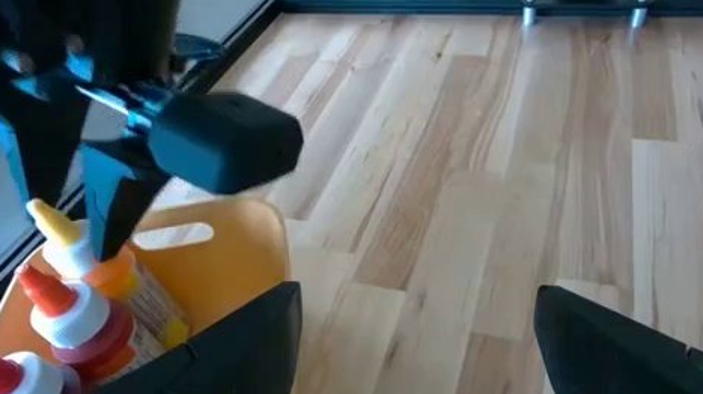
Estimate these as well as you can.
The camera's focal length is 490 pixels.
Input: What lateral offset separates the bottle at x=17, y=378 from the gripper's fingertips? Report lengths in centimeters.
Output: 15.4 centimeters left
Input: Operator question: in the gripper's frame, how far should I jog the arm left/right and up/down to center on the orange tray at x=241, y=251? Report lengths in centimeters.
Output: 9.5 centimeters left, 5.6 centimeters down
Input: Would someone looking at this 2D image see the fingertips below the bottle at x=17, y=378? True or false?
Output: false
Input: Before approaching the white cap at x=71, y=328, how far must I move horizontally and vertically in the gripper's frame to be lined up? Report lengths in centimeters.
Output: 14.7 centimeters left, 5.9 centimeters down
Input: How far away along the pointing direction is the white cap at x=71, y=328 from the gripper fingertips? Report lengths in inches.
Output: 3.4 inches
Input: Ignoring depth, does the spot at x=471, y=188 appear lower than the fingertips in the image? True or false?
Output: false
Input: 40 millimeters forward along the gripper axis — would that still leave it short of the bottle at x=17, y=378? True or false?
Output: true
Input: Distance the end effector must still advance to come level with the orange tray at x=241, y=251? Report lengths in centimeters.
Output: 16.8 centimeters
